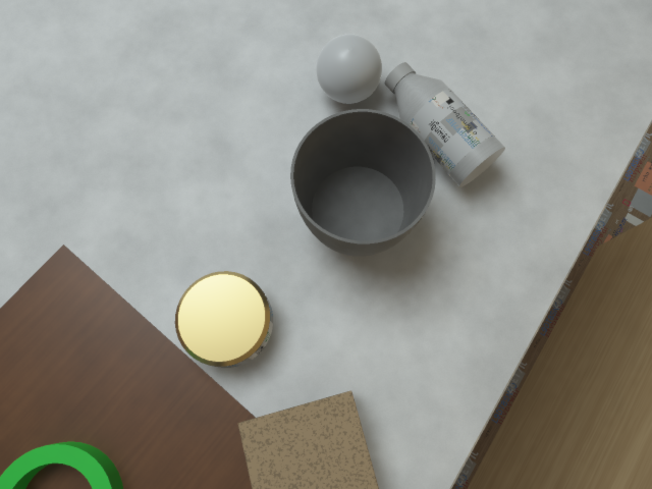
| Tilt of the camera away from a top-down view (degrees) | 15 |
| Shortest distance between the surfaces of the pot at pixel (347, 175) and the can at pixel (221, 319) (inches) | 2.7 |
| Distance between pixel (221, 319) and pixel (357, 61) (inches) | 10.7 |
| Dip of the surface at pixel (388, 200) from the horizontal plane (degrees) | 0 |
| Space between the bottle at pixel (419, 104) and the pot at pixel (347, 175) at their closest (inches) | 1.3 |
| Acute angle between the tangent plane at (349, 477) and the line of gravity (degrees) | 90 |
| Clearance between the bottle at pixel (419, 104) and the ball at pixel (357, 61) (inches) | 0.2 |
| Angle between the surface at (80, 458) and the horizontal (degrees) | 0 |
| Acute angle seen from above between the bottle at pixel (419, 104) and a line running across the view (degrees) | 52 |
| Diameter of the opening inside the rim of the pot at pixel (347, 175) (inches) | 4.5 |
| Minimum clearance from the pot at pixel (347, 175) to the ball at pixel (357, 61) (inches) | 2.0 |
